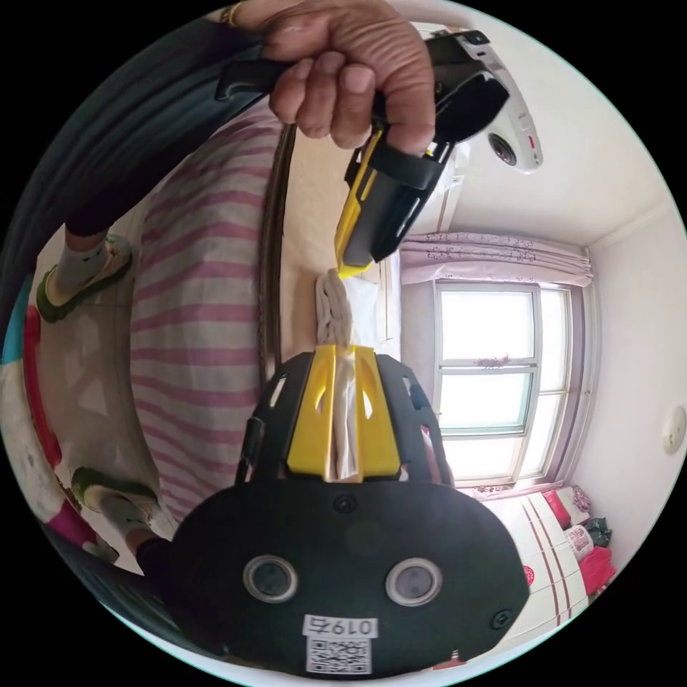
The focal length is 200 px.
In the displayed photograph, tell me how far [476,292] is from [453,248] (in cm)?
82.4

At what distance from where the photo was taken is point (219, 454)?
198mm

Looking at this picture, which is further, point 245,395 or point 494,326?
point 494,326

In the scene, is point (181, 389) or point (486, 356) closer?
point (181, 389)

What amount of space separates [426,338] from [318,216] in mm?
2769

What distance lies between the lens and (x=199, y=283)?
7.06 inches

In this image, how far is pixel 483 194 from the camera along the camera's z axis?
4.772 ft

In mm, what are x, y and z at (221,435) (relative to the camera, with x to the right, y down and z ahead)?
(-143, 100, 196)

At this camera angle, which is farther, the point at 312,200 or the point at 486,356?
the point at 486,356

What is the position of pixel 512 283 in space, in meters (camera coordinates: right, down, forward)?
(2.562, -0.985, 2.340)

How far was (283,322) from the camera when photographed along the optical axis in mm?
203

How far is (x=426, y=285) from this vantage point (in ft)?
8.633

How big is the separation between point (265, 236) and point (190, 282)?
0.100 metres

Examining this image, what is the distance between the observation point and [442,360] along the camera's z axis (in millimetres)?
2903

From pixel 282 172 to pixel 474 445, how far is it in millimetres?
3887

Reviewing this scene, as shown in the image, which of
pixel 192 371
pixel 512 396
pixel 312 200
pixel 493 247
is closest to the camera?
pixel 192 371

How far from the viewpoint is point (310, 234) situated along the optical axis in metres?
0.245

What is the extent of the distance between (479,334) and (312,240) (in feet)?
10.562

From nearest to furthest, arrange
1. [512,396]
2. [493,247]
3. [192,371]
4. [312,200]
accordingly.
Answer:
[192,371] < [312,200] < [493,247] < [512,396]

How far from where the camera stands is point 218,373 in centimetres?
19.1

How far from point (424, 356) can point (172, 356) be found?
2.913 m

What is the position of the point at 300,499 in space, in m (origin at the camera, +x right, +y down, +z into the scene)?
(-0.012, 0.041, 0.045)

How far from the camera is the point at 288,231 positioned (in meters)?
0.199
